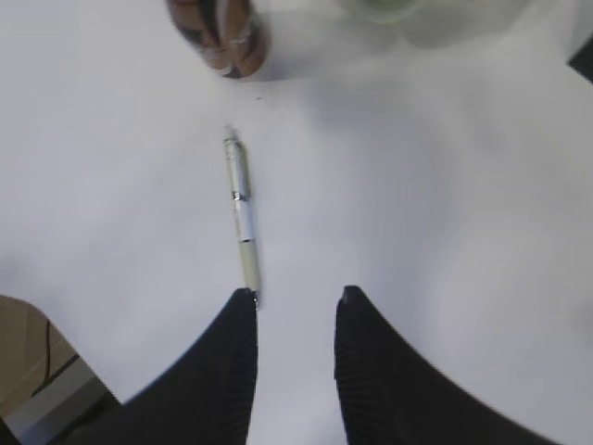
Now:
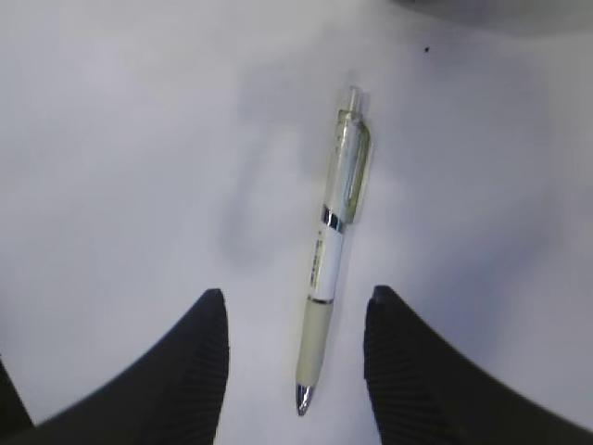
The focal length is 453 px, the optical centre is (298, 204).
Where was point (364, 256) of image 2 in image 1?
[264, 212]
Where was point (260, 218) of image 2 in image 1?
[203, 212]
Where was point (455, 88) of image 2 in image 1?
[279, 111]
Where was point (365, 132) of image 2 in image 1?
[241, 147]
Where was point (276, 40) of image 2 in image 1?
[183, 118]
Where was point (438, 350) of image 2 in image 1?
on the gripper
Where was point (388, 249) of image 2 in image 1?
[275, 203]
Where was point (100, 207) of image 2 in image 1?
[114, 239]
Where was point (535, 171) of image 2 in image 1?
[332, 137]
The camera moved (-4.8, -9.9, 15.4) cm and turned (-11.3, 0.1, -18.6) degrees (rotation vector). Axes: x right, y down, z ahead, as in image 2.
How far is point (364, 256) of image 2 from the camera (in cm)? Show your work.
In image 1: (264, 212)
Lens distortion: small
Without the rotation = (264, 212) rotated by (11.3, -0.1, 18.6) degrees = (276, 112)
Disparity in y = 112 − 256 = -144 px
Pixels from centre = 112 − 204 = -92 px
Depth = (focal length × move down − pixels from centre × move ahead) / disparity = (453 × (-9.9) − (-92) × 15.4) / (-144) = (-4484.7 − (-1416.8)) / (-144) = -3067.9 / (-144) = 21.3 cm
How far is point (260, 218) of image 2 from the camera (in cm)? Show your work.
In image 1: (203, 212)
Lens distortion: small
Without the rotation = (203, 212) rotated by (11.3, -0.1, 18.6) degrees = (217, 91)
Disparity in y = 91 − 218 = -127 px
Pixels from centre = 91 − 204 = -113 px
Depth = (focal length × move down − pixels from centre × move ahead) / disparity = (453 × (-9.9) − (-113) × 15.4) / (-127) = (-4484.7 − (-1740.2)) / (-127) = -2744.5 / (-127) = 21.6 cm
